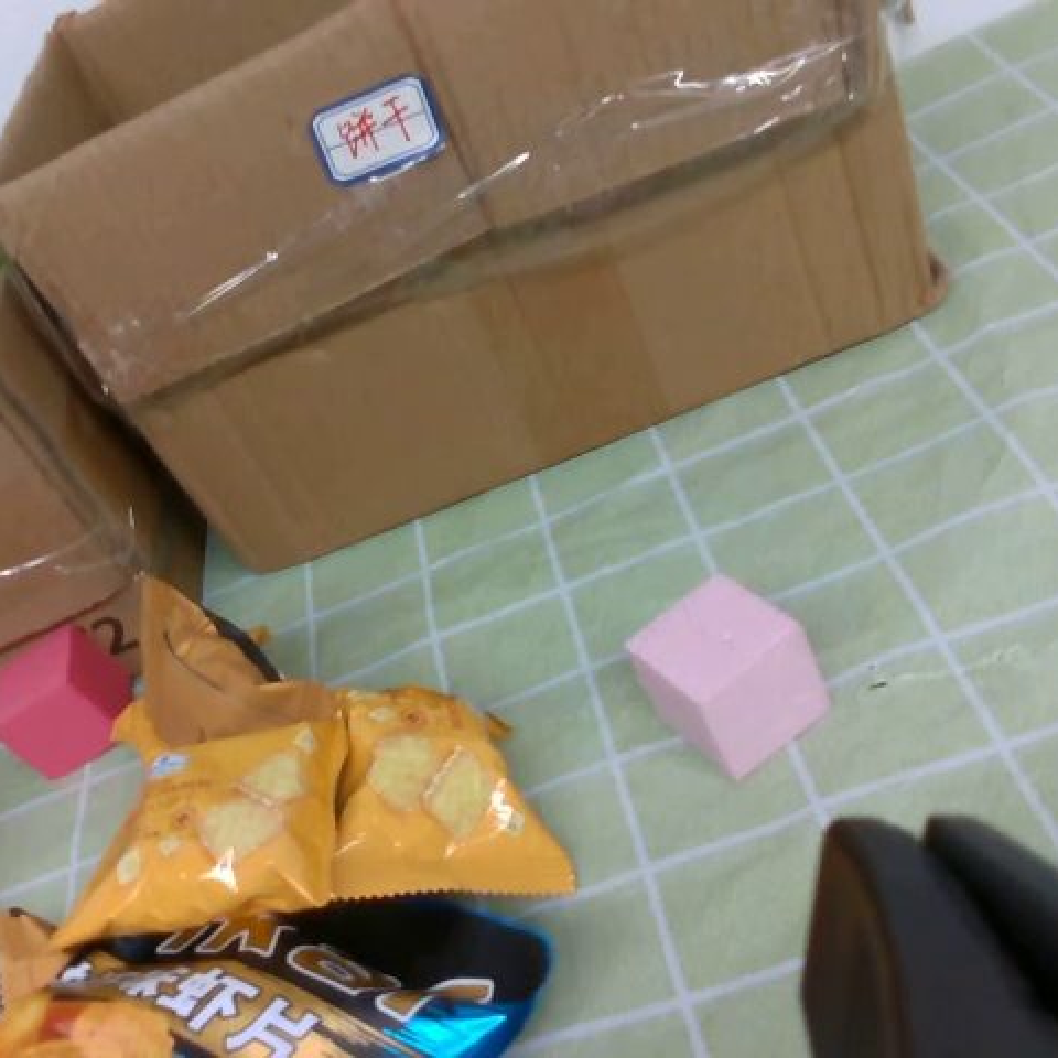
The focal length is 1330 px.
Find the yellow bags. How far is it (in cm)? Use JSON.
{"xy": [329, 805], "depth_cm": 36.6}
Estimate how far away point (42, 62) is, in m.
0.538
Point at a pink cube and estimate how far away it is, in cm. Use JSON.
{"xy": [728, 668], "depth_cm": 36.5}
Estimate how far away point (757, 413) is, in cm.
49.6
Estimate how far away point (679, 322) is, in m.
0.484
